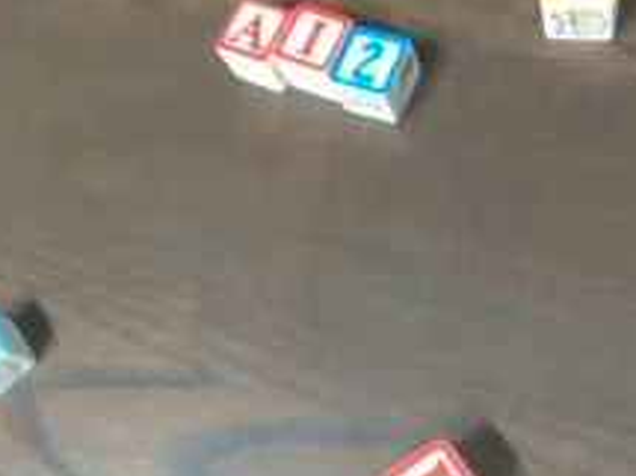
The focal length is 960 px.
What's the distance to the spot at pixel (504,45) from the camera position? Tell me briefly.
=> In this image, the depth of the spot at pixel (504,45) is roughly 45.2 centimetres.
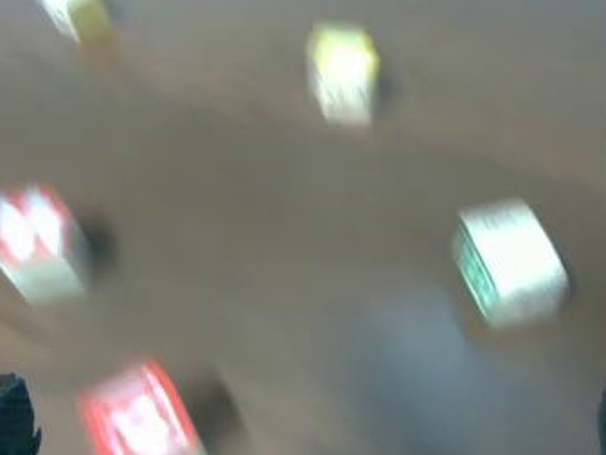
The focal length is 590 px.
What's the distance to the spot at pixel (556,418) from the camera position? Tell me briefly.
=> In this image, the depth of the spot at pixel (556,418) is roughly 22.8 centimetres.
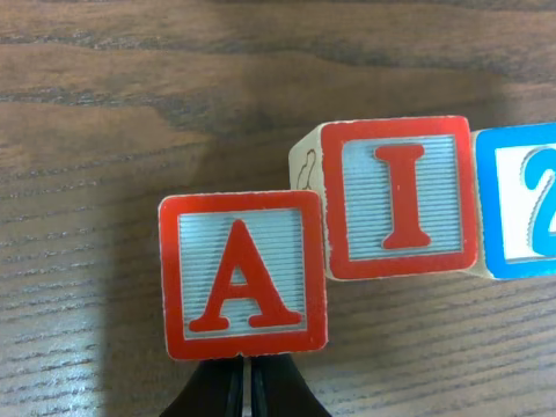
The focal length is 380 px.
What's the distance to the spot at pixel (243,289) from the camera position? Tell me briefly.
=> In this image, the depth of the spot at pixel (243,289) is roughly 6.3 centimetres.
